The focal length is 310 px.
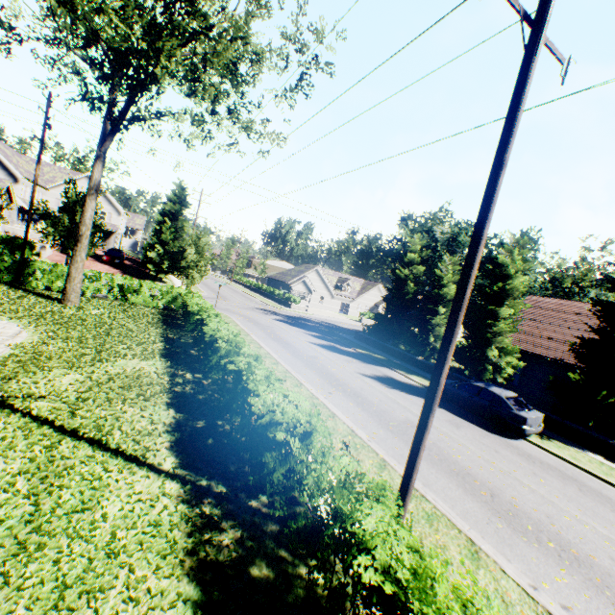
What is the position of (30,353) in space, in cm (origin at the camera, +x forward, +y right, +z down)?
(984, -887, 146)

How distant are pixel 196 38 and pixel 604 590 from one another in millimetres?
25937

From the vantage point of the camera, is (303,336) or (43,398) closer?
(43,398)

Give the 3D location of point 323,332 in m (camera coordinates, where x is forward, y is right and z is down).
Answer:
(29.62, 1.53, 2.36)

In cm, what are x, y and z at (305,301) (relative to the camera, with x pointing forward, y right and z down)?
(5519, -43, -112)

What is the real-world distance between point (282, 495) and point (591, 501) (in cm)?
1038

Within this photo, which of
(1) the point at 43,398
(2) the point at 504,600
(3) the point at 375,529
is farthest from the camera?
(1) the point at 43,398

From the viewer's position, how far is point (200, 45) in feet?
56.1

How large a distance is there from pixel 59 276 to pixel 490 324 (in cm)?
2741

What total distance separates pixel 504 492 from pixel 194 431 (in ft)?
28.5

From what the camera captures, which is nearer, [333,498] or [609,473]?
[333,498]

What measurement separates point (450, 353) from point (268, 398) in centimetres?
401

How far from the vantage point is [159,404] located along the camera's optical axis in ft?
28.5

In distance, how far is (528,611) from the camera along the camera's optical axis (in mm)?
4973

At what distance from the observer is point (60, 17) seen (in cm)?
1775

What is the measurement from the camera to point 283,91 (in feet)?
65.0

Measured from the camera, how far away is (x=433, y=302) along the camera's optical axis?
2411cm

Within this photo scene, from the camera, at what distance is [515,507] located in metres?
8.02

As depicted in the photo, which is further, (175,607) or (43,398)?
(43,398)

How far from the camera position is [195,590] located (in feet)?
13.6

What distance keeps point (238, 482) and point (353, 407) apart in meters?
6.67

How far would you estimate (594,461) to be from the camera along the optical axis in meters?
12.6

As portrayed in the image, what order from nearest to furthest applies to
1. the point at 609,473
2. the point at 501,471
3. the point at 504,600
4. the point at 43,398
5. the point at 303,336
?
the point at 504,600
the point at 43,398
the point at 501,471
the point at 609,473
the point at 303,336
